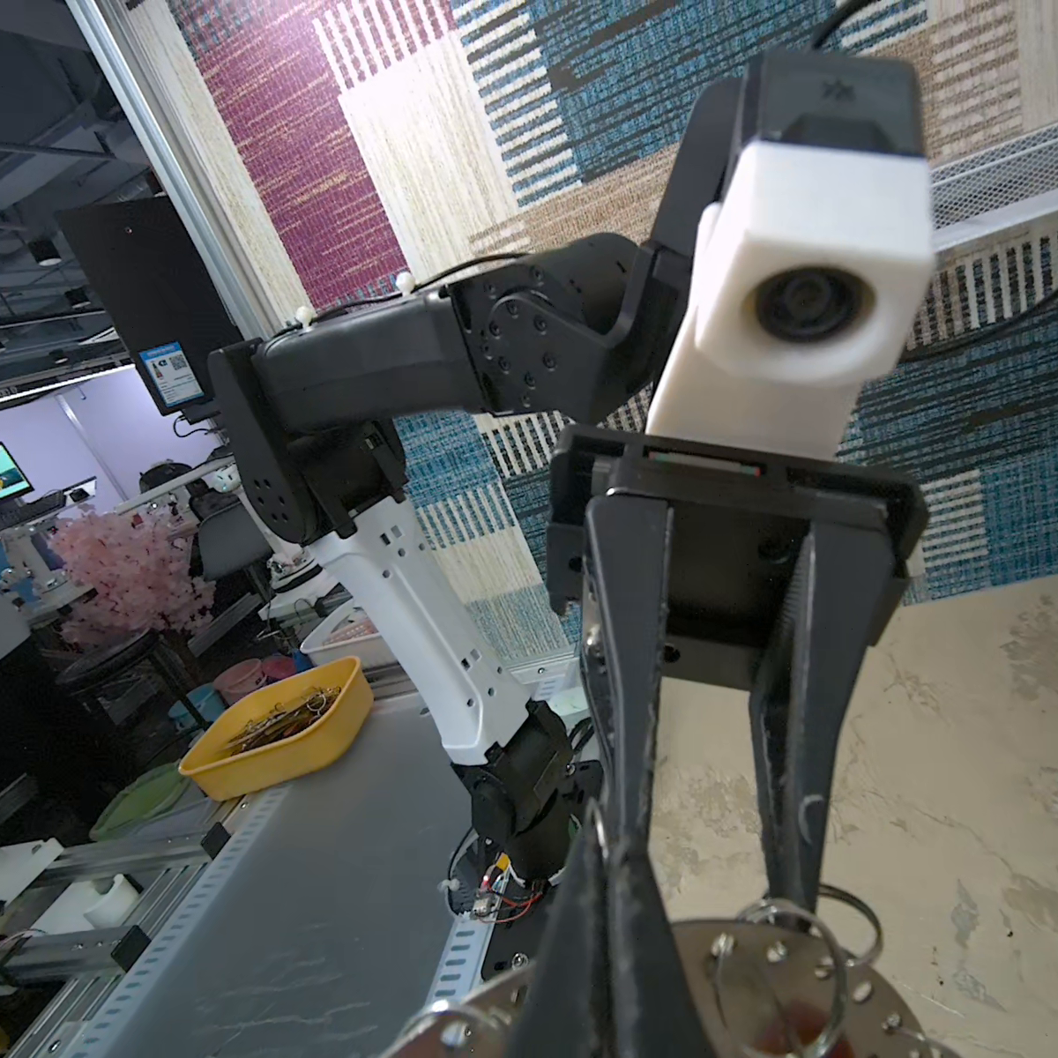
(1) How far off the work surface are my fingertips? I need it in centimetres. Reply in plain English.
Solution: The fingertips are 34.6 centimeters off the work surface.
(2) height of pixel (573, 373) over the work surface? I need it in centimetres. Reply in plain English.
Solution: Relative to the work surface, the height of pixel (573, 373) is 39.0 centimeters.
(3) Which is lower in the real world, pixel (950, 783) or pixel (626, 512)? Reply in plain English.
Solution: The one that's lower is pixel (950, 783).
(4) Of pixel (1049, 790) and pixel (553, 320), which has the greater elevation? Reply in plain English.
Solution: The one that's higher is pixel (553, 320).
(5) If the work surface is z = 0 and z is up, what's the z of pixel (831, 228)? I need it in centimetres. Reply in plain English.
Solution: Measured up from the work surface, pixel (831, 228) is at 41.5 centimeters.
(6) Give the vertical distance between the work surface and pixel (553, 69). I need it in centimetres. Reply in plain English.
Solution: Pixel (553, 69) is 59.0 centimeters above the work surface.
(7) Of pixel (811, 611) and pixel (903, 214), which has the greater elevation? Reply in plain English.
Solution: Of pixel (811, 611) and pixel (903, 214), pixel (903, 214) is higher.
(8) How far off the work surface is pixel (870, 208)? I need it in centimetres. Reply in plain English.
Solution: Measured up from the work surface, pixel (870, 208) is at 41.6 centimeters.
